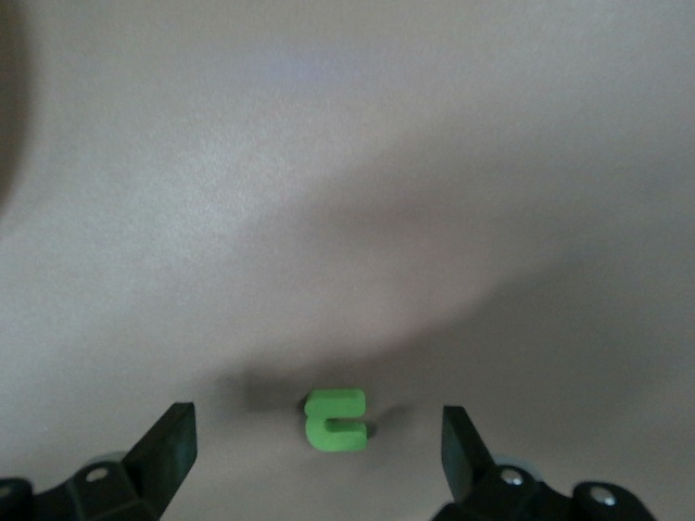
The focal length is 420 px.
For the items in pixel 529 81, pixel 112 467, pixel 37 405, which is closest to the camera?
pixel 112 467

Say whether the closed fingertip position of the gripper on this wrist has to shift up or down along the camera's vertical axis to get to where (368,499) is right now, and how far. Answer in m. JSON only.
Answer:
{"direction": "down", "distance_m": 0.042}

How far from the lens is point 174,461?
13.1 cm

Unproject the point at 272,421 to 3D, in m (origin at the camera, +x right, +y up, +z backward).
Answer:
(-0.033, -0.067, -0.175)

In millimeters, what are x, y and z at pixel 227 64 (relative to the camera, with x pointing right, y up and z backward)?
(-45, 73, -155)

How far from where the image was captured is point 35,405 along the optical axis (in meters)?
0.18

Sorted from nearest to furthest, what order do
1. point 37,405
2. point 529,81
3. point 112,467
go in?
1. point 112,467
2. point 529,81
3. point 37,405

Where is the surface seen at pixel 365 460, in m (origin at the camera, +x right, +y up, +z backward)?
(0.006, -0.084, -0.177)

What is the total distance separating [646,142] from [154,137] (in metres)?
0.18

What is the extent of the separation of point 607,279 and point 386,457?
4.51 inches

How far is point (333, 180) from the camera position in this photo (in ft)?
0.53

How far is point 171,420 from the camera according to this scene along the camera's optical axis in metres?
0.13

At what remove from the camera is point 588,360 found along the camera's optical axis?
0.17m

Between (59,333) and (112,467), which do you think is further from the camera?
(59,333)

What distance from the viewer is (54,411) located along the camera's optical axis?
0.579 ft

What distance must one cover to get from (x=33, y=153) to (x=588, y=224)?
0.707ft

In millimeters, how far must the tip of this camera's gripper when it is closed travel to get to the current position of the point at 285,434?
24

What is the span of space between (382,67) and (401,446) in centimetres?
15.0

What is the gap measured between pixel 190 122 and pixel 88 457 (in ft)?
0.49

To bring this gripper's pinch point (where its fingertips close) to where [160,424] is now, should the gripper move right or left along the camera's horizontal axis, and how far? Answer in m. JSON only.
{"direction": "left", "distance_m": 0.049}

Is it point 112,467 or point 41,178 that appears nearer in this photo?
point 112,467

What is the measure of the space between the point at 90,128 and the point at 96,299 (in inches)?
2.63

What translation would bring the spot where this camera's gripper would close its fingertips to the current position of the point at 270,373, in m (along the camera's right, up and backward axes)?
(-0.022, 0.014, -0.008)

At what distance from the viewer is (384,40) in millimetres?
152

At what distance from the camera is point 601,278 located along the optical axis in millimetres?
163

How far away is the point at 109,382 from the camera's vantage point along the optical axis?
0.571 ft

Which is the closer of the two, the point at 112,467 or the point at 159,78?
the point at 112,467
